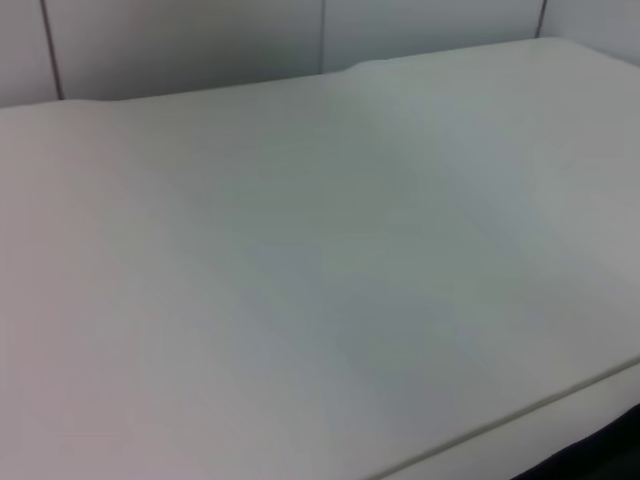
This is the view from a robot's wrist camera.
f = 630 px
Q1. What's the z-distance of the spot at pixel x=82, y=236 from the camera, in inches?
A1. Around 19.6in

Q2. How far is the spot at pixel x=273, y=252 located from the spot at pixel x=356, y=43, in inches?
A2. Around 20.0in

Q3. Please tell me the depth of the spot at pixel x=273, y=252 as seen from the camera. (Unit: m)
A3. Around 0.492m

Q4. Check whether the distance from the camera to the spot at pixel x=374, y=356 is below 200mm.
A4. Nope

